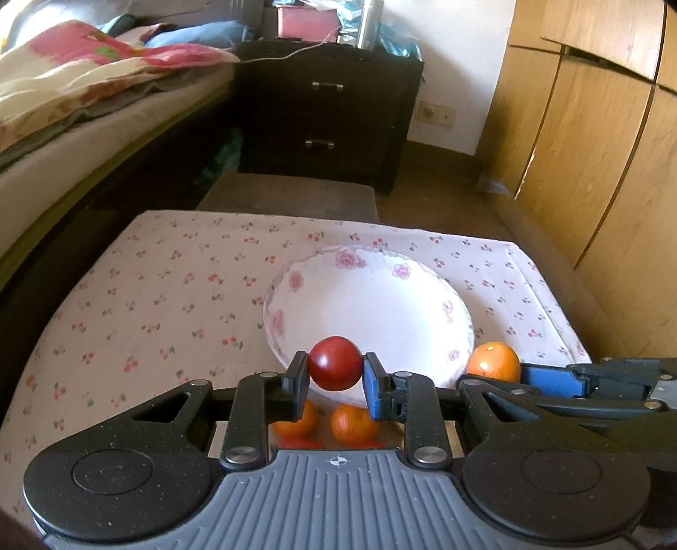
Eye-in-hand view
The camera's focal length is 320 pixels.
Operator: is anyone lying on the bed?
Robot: no, nobody's there
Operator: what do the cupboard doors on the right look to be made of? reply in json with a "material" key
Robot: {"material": "wood"}
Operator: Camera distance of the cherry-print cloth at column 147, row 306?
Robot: That's 10.7 inches.
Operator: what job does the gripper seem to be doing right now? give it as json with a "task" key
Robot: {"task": "picking up a small red tomato, maybe to put it on the plate"}
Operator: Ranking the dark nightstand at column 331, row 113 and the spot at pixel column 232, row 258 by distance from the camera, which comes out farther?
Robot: The dark nightstand at column 331, row 113, by depth.
